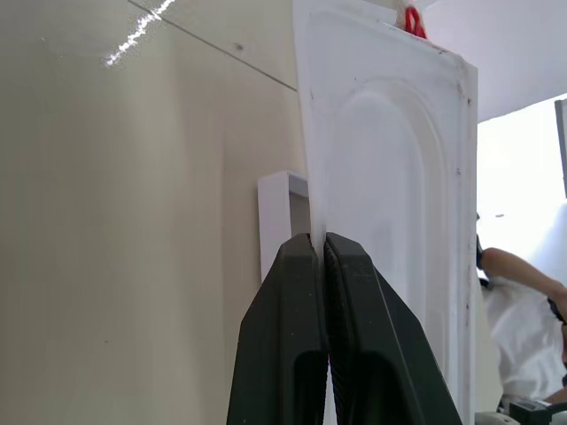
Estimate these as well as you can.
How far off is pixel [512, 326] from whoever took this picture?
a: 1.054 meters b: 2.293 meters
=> a
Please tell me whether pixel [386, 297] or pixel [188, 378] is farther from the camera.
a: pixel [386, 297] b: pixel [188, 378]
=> b
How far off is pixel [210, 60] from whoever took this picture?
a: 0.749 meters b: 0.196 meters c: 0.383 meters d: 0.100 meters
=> b
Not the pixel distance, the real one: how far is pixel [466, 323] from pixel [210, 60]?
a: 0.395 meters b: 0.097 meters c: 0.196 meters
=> c
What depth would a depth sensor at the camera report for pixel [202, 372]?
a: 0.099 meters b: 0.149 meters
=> b
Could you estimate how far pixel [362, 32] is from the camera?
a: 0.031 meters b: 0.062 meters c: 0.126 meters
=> c
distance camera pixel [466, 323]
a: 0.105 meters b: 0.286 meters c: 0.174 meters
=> c
